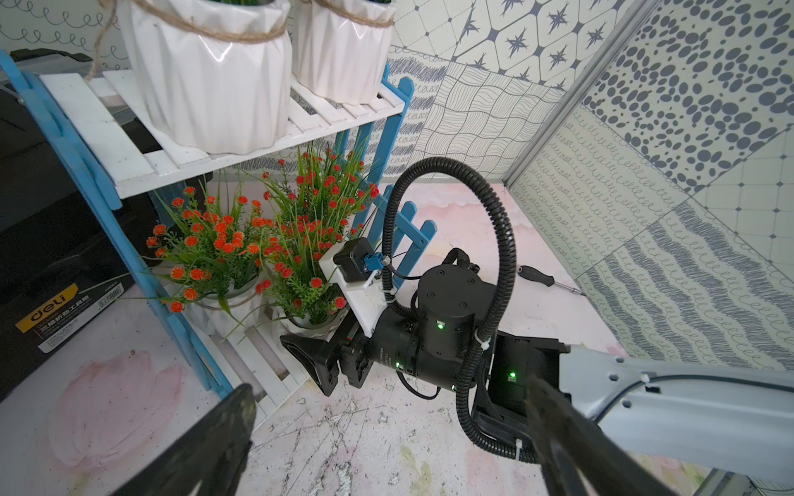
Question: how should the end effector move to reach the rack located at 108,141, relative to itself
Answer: 16.3 centimetres left, 6.4 centimetres up, 10.4 centimetres forward.

